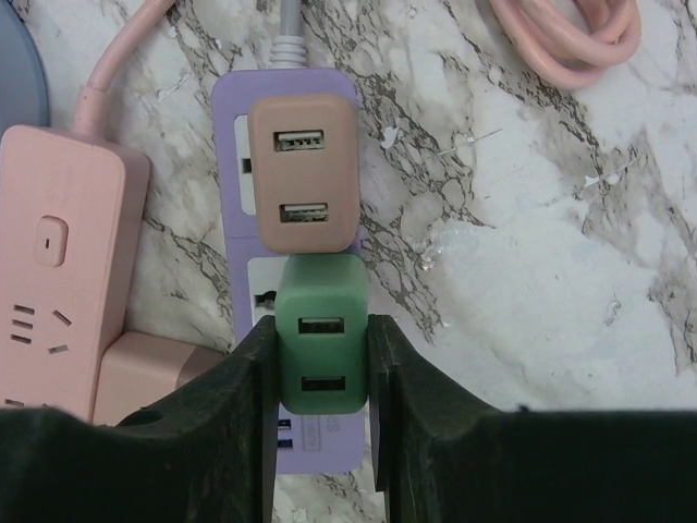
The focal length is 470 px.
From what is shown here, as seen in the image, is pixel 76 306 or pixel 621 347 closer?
pixel 76 306

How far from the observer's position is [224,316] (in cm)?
20.9

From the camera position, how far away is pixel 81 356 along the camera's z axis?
0.183 meters

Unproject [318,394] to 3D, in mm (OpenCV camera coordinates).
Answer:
(-8, 37, 132)

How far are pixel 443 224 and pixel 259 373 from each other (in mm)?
122

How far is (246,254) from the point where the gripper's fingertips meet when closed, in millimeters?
43

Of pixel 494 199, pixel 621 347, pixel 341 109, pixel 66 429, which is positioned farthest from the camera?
pixel 621 347

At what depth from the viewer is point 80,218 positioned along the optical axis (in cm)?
16.8

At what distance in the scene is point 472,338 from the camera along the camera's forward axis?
21.5cm

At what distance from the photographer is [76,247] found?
0.171 metres

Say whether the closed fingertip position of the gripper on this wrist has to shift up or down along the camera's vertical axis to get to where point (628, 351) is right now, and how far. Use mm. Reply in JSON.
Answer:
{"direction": "down", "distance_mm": 23}

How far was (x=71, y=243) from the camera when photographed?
0.559 ft

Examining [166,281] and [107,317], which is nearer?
[107,317]

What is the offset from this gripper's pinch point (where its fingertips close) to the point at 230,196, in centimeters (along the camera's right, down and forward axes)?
(-3.5, -4.2, 1.5)

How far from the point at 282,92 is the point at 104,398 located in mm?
141

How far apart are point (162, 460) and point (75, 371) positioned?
0.167m

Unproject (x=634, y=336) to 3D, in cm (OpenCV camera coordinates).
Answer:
(13.2, 3.5, 21.6)

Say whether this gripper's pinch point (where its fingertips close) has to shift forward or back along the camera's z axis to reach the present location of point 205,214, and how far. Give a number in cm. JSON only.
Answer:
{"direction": "forward", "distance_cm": 4.7}

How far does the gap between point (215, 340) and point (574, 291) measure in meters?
0.162

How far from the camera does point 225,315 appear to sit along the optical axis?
209 mm

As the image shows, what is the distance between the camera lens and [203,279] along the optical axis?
204mm

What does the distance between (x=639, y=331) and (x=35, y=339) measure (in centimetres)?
25.8

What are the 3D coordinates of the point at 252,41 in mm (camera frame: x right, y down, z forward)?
(-37, -83, 179)

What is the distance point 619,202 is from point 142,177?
0.195 meters

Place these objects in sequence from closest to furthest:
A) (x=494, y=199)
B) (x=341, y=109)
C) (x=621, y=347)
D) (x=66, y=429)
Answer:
(x=66, y=429)
(x=341, y=109)
(x=494, y=199)
(x=621, y=347)

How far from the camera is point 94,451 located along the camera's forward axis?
1.50 inches

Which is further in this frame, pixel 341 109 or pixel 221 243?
pixel 221 243
